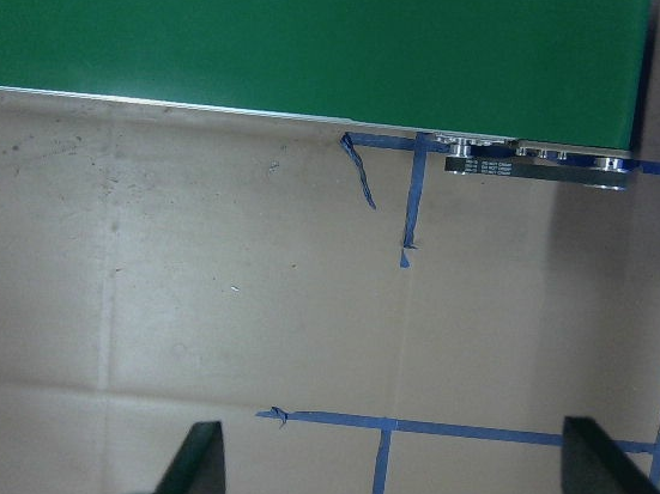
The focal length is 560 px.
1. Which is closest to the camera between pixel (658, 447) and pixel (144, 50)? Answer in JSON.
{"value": "pixel (144, 50)"}
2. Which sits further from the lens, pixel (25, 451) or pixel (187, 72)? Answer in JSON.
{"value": "pixel (25, 451)"}
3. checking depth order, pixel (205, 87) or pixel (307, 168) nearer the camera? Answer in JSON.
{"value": "pixel (205, 87)"}
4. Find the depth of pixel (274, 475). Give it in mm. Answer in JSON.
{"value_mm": 494}
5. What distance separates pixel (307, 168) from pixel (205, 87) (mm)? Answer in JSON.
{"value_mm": 109}
